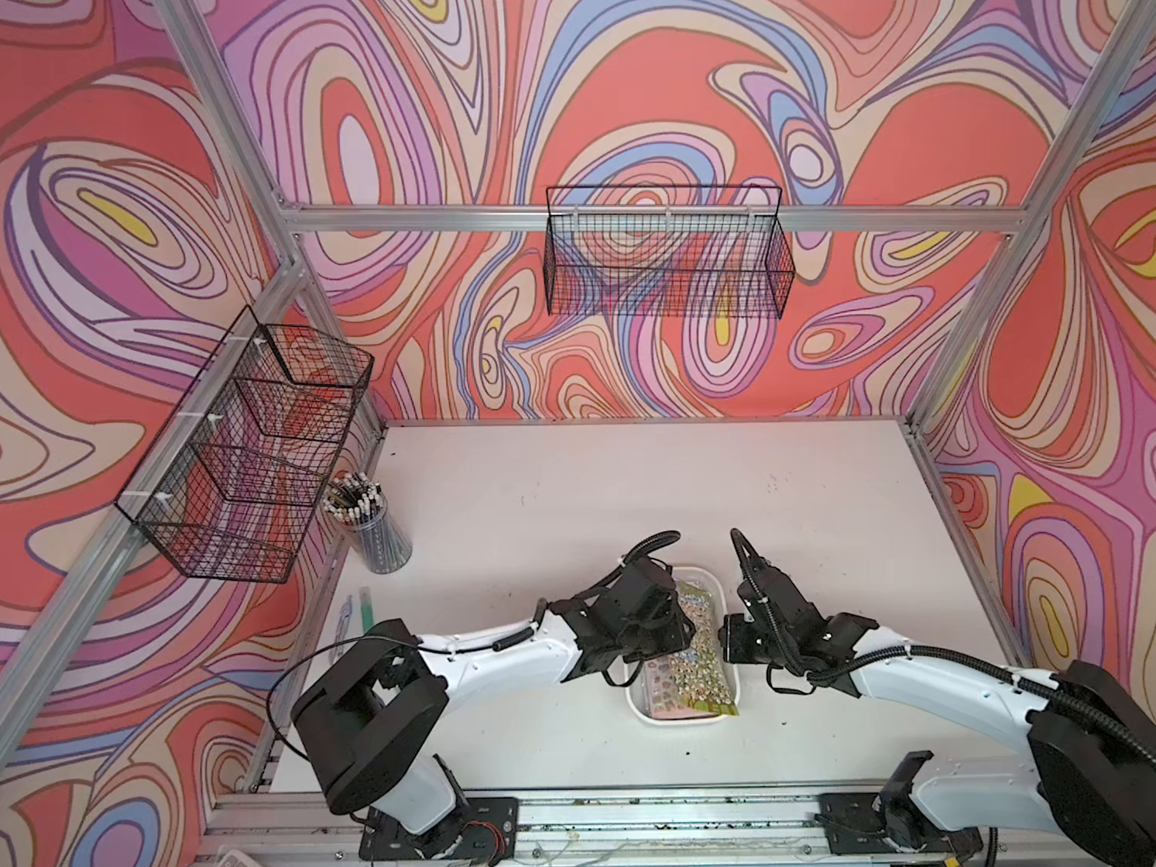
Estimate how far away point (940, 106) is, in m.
0.810
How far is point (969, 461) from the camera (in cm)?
109.1
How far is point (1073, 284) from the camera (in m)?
0.837
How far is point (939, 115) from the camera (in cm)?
81.2
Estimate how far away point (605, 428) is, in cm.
126.0
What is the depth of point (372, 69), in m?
0.775
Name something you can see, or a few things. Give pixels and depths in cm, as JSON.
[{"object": "aluminium base rail", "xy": [748, 847], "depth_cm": 73.6}, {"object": "bundle of pens in cup", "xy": [352, 498], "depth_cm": 90.4}, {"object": "mesh pen cup", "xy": [389, 548], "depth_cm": 96.3}]
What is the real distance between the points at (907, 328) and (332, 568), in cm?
118.2
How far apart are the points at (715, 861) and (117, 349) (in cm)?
93.6
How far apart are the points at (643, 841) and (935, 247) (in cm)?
103.6
